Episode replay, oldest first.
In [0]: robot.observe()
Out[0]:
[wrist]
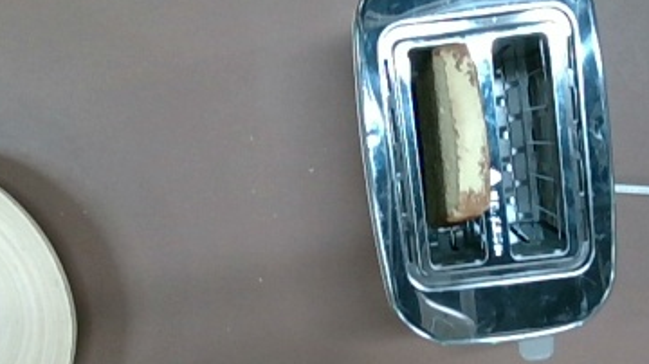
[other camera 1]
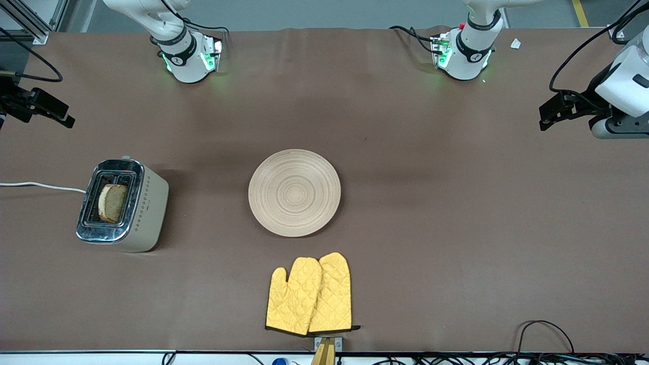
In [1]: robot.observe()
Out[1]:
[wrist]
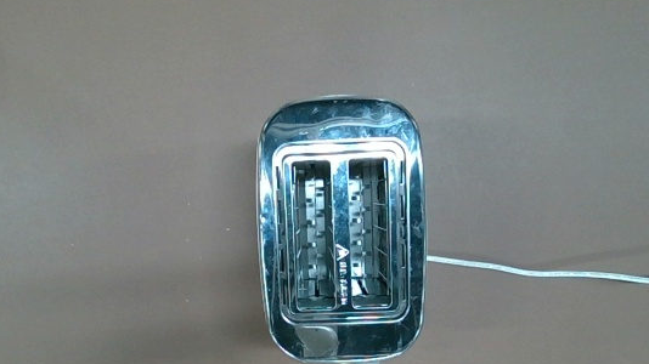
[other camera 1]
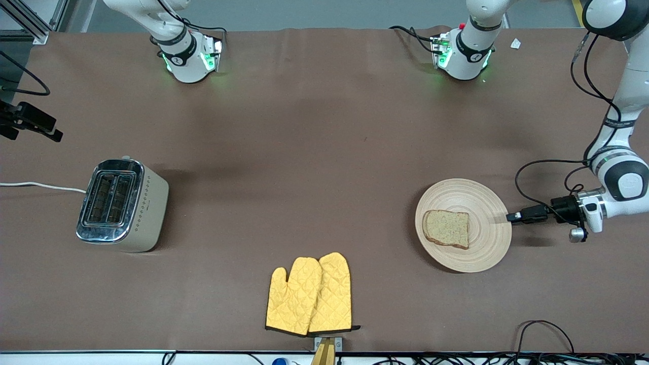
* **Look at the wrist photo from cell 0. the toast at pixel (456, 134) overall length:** 0.10 m
